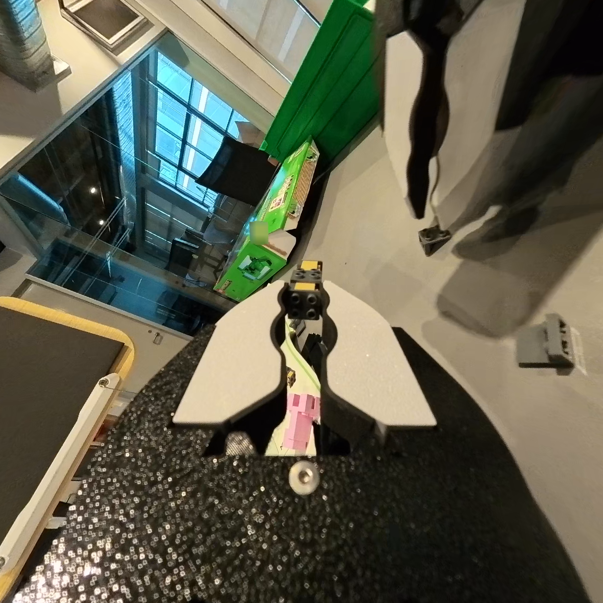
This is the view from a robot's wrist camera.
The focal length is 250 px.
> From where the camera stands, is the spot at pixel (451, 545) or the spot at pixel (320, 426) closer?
The spot at pixel (451, 545)
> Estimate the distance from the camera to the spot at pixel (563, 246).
10.9 centimeters
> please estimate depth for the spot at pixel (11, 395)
32.8 centimeters
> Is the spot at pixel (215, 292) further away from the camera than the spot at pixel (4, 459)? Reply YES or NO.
YES
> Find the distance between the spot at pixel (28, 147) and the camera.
214.9 centimeters
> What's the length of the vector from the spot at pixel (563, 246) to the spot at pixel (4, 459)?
55.2 centimeters
